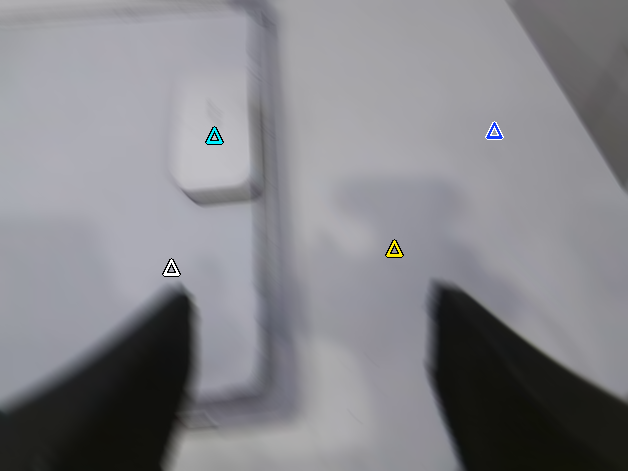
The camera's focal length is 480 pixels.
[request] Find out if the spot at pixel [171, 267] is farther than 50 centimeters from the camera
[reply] No
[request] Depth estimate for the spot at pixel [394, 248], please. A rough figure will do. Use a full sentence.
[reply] The distance from the camera to the spot at pixel [394, 248] is 36 centimeters.
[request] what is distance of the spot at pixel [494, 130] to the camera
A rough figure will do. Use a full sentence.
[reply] From the lens, the spot at pixel [494, 130] is about 43 centimeters away.
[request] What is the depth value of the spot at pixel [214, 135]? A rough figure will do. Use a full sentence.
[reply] Looking through the camera, the spot at pixel [214, 135] is about 38 centimeters away.
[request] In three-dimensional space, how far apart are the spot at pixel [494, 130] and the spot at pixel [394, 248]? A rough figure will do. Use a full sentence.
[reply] The spot at pixel [494, 130] and the spot at pixel [394, 248] are 16 centimeters apart.
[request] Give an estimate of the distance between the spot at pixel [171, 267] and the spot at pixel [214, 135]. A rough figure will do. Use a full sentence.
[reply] The straight-line distance between the spot at pixel [171, 267] and the spot at pixel [214, 135] is 11 centimeters.
